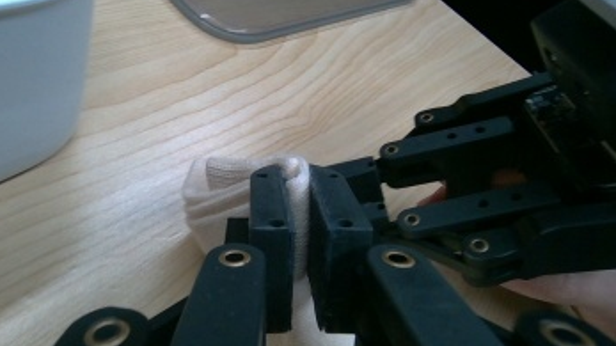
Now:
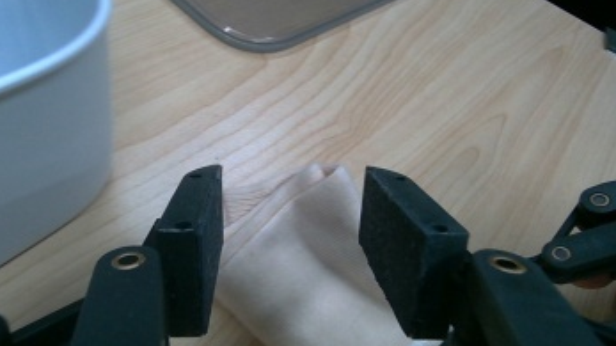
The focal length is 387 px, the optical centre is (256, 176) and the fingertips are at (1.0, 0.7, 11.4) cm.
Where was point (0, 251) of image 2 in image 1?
out of view
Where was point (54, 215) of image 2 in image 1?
[15, 158]
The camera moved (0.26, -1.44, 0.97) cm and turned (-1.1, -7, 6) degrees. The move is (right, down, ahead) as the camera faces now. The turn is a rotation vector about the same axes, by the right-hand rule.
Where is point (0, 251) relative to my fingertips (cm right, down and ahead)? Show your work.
Same point in image 1: out of view, so can't triangulate
Depth by eye ≈ 12.2 cm
Right of the camera = (x - centre x) × depth / focal length = (0 - 256) × 12.2 / 387 = -8.1 cm
Down from the camera = (y - centre y) × depth / focal length = (251 - 176) × 12.2 / 387 = 2.4 cm
From the fingertips = (right, down, depth) - fingertips = (-8.1, 2.4, 12.2) - (1.0, 0.7, 11.4) = (-9.1, 1.7, 0.8) cm
Between the fingers? no
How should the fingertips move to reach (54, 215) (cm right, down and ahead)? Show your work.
Same point in image 1: (15, 158)
Lens distortion: small
Corrected for the turn = (15, 158) rotated by (1.1, 7, -6) degrees = (75, 173)
Shift in y = 173 - 215 = -42 px
Pixels from centre = 173 - 176 = -3 px
Depth = (focal length × move down - pixels from centre × move ahead) / shift = (387 × (-1.44) - (-3) × 0.97) / (-42) = (-557.28 - (-2.91)) / (-42) = -554.37 / (-42) = 13.2 cm
Right of the camera = (x - centre x) × depth / focal length = (54 - 256) × 13.2 / 387 = -6.9 cm
Down from the camera = (y - centre y) × depth / focal length = (215 - 176) × 13.2 / 387 = 1.3 cm
From the fingertips = (right, down, depth) - fingertips = (-6.9, 1.3, 13.2) - (1.0, 0.7, 11.4) = (-7.9, 0.6, 1.8) cm
Between the fingers? no
